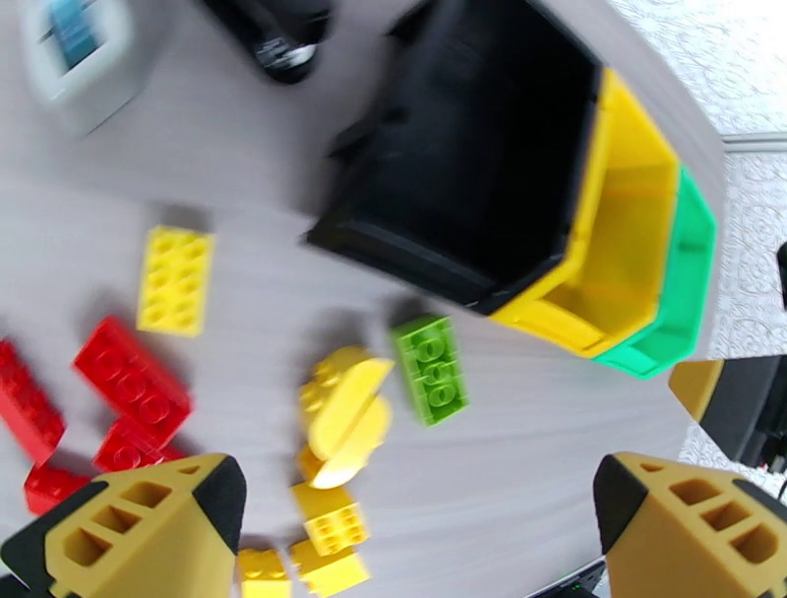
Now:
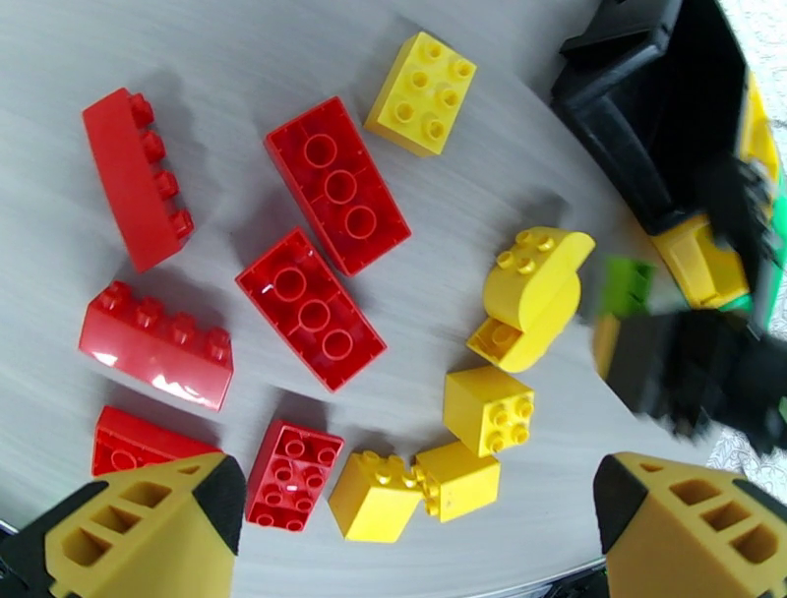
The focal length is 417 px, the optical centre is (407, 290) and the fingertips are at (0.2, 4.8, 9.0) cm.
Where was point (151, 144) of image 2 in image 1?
[14, 387]
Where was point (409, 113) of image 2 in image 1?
[161, 313]
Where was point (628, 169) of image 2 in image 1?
[415, 273]
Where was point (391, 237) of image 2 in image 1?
[179, 415]
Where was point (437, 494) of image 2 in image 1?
[307, 579]
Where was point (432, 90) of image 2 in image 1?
[174, 284]
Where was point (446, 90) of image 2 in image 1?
[185, 279]
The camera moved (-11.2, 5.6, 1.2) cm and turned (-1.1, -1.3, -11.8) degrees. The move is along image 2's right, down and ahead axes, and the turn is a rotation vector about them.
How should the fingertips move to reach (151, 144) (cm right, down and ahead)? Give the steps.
Same point in image 1: (14, 387)
Lens distortion: too large to triangulate
Depth by eye ≈ 11.5 cm
Right of the camera ≈ -8.8 cm
Down from the camera ≈ -5.0 cm
From the fingertips = (right, down, depth) - fingertips = (-8.8, -5.0, 11.5) - (0.2, 4.8, 9.0) = (-9.0, -9.8, 2.5) cm
Would the fingertips close on that exact spot? no
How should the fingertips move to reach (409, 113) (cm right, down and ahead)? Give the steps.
Same point in image 1: (161, 313)
Lens distortion: too large to triangulate
Depth by eye ≈ 15.9 cm
Right of the camera ≈ 0.1 cm
Down from the camera ≈ -7.2 cm
From the fingertips = (right, down, depth) - fingertips = (0.1, -7.2, 15.9) - (0.2, 4.8, 9.0) = (-0.1, -12.0, 6.9) cm
Would the fingertips close on that exact spot? no
